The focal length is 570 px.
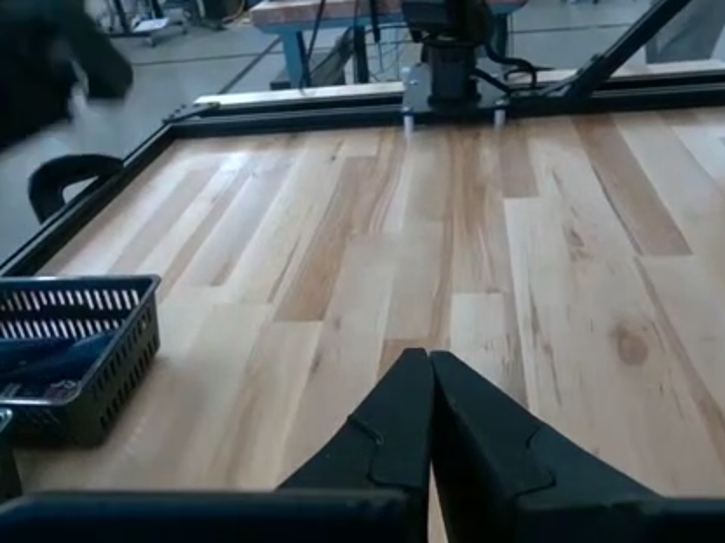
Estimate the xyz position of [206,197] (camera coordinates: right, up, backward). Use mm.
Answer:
(-162, 77, -595)

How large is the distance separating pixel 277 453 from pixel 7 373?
17.7 cm

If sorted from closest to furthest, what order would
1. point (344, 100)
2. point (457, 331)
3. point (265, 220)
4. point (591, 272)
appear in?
1. point (457, 331)
2. point (591, 272)
3. point (265, 220)
4. point (344, 100)

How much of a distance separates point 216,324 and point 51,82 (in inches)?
7.44

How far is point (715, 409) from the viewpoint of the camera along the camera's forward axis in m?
0.29

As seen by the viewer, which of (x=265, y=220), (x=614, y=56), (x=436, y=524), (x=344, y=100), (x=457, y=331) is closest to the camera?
(x=436, y=524)

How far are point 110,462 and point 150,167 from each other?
17.83 inches

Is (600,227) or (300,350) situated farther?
(600,227)

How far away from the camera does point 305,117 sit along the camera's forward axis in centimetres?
72.3

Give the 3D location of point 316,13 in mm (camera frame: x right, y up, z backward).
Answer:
(-130, 738, -1635)

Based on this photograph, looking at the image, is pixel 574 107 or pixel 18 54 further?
pixel 574 107

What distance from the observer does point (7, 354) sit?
345mm

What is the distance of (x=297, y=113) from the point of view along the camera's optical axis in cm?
73.6

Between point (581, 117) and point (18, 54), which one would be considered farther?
point (581, 117)

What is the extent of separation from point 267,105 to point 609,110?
438mm

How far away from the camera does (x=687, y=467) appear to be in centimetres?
26.5

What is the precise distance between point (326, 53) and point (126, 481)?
6.398 ft

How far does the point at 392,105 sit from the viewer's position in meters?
0.71

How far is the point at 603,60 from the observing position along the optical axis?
0.63 meters

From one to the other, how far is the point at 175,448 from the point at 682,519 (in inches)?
12.64

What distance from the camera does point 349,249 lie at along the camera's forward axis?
473mm

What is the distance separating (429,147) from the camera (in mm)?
634

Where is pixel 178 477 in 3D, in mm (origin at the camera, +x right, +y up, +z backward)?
(-98, -110, -299)
